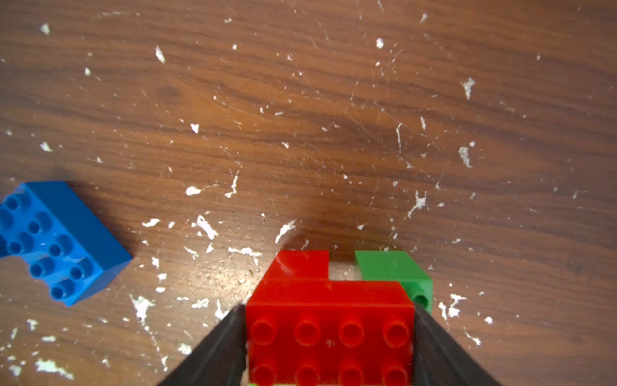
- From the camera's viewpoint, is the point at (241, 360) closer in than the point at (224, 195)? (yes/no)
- yes
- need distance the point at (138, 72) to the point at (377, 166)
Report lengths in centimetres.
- around 15.7 centimeters
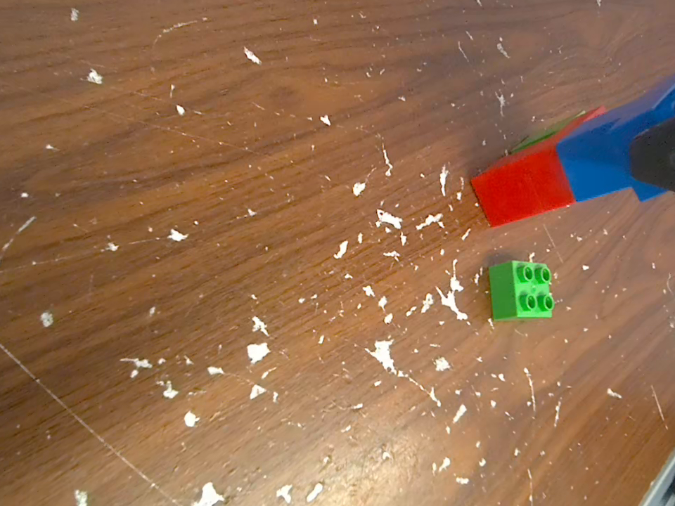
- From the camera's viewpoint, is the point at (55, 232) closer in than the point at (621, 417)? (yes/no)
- yes
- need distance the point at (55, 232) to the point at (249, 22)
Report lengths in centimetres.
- around 13.1 centimeters
